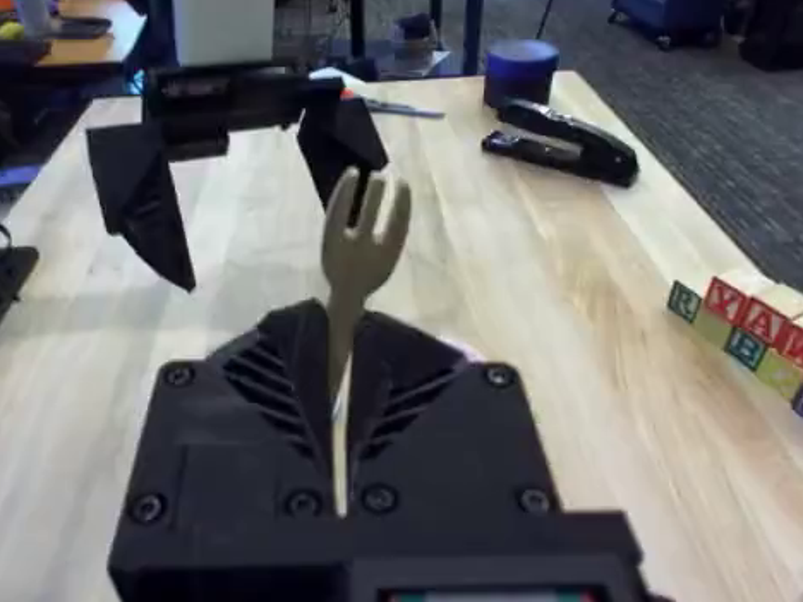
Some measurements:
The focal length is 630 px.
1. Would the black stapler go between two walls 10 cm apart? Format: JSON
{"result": true}
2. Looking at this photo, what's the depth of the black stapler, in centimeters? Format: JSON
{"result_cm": 75.9}
